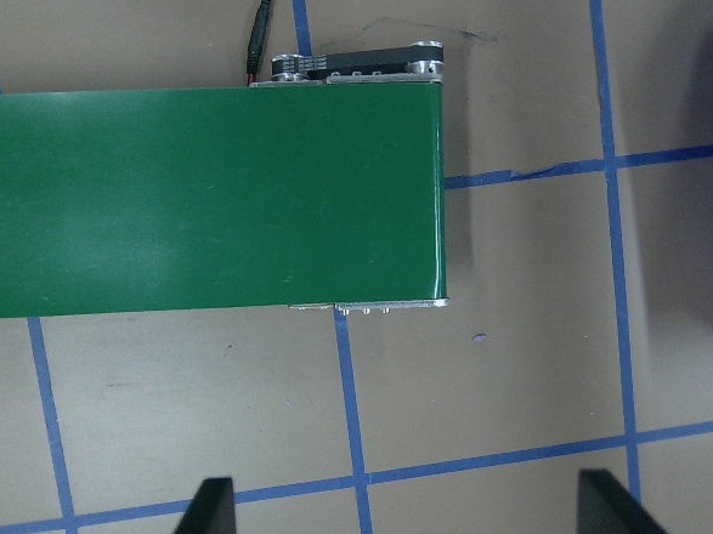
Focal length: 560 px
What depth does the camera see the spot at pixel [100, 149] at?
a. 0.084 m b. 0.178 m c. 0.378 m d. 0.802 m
c.
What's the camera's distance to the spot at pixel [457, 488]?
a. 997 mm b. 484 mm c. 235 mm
b.
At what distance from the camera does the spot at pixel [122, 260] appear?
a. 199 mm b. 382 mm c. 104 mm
b.
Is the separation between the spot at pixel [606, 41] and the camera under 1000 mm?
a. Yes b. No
a.
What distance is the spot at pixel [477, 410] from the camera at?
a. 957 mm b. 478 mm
b.
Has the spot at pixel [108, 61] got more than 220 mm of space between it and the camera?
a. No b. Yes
b.
